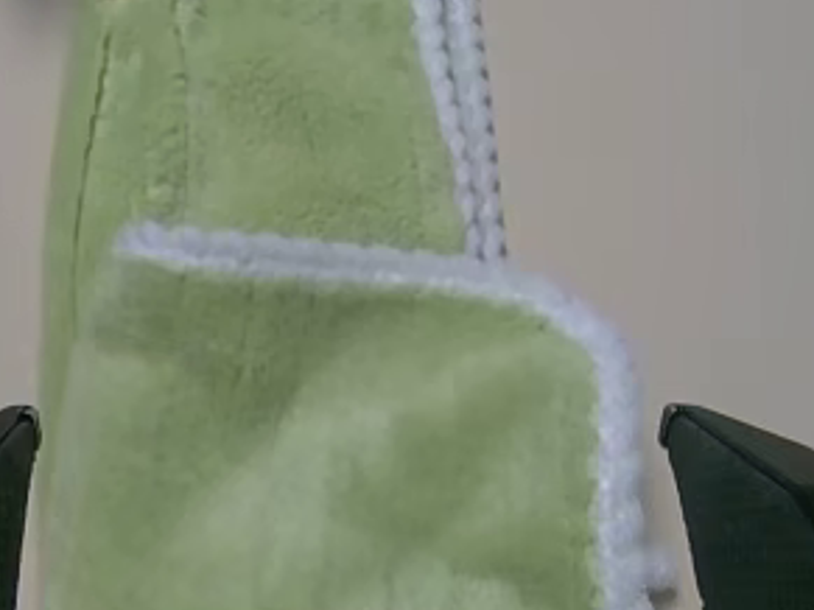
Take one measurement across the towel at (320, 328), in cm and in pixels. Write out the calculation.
Physical size ≈ 13.5 cm
Edges: (47, 333), (603, 323)
Apparent size = √((603 − 47)² + (333 − 323)²) = 556 px
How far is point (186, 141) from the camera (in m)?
0.279
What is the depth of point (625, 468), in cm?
24.2
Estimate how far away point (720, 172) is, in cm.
27.3
